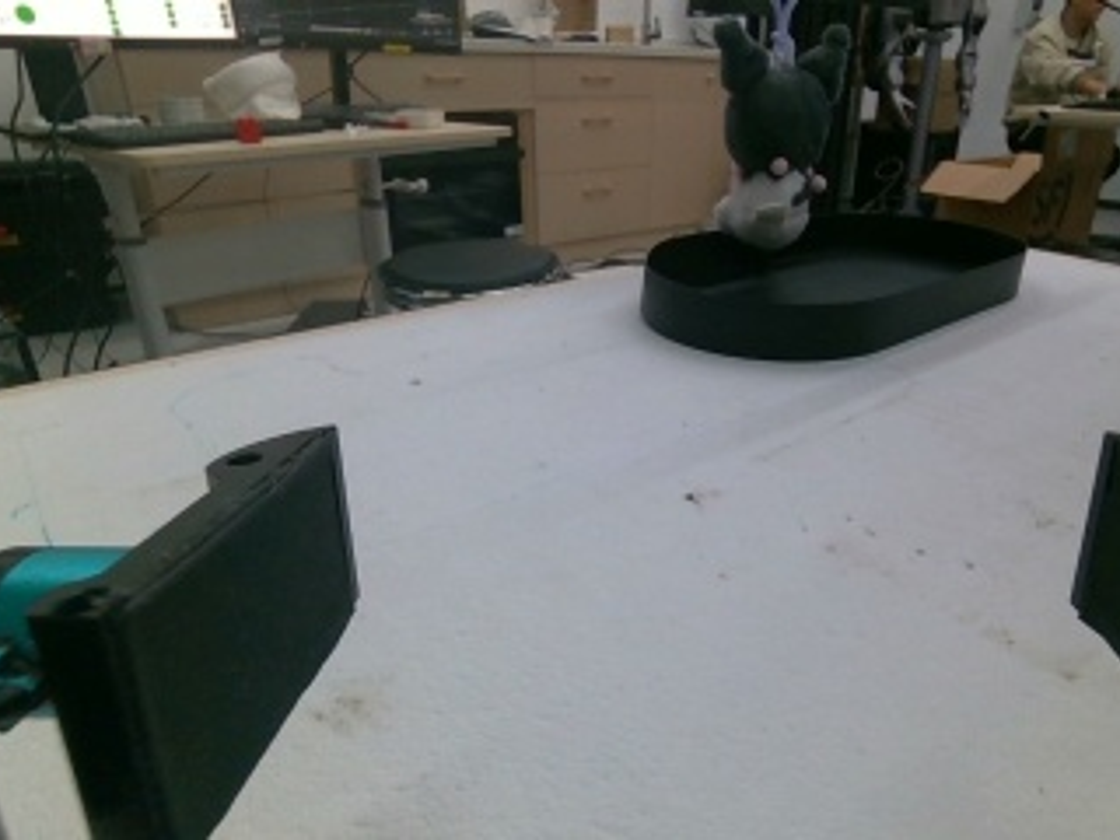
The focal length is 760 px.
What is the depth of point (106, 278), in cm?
219.9
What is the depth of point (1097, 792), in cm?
15.6
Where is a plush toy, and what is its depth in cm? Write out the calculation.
Location: (782, 96)
Edges: (775, 247), (781, 65)
Size in the image = √((781 - 775)² + (247 - 65)²) = 182 px
True size ≈ 10.9 cm
Distance = focal length × true size / size in the image = 760 × 10.9 / 182 = 45.5 cm
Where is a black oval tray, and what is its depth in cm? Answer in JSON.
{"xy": [813, 278], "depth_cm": 52.9}
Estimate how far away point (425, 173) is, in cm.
260.8
